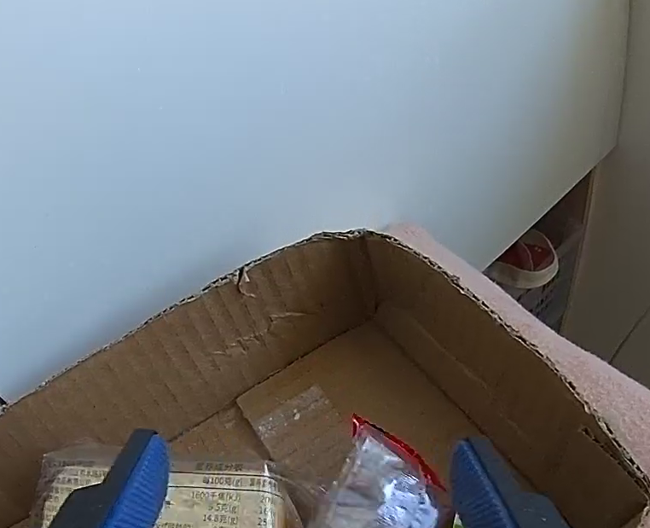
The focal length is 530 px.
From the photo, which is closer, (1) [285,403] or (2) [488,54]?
(1) [285,403]

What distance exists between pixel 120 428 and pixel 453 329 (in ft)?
0.49

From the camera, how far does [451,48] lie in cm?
29.4

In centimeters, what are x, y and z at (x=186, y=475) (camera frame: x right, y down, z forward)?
(-4.7, 7.2, 16.4)

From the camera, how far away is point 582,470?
0.494ft

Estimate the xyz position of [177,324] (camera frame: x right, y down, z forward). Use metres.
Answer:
(-0.060, 0.024, 0.209)

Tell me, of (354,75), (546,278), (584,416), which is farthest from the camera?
(546,278)

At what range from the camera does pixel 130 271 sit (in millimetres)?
224

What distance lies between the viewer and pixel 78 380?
195 millimetres

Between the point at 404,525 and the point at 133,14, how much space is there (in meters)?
0.20

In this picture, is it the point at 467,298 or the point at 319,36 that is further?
the point at 319,36

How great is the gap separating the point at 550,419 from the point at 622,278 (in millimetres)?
553

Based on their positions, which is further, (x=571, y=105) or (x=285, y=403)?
(x=571, y=105)

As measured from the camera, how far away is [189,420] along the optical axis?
23.0 cm

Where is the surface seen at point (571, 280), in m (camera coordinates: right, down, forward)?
(0.358, 0.018, 0.704)

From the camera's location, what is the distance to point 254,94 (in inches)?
8.88

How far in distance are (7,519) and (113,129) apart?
0.19 metres

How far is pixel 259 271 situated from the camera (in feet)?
0.72

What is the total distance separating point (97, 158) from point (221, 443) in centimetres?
13.4

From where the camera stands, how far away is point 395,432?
212 millimetres

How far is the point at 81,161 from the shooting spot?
0.19 meters

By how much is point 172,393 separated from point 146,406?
1.3 cm

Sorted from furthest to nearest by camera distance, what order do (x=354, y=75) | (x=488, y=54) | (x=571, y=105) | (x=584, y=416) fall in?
(x=571, y=105) → (x=488, y=54) → (x=354, y=75) → (x=584, y=416)
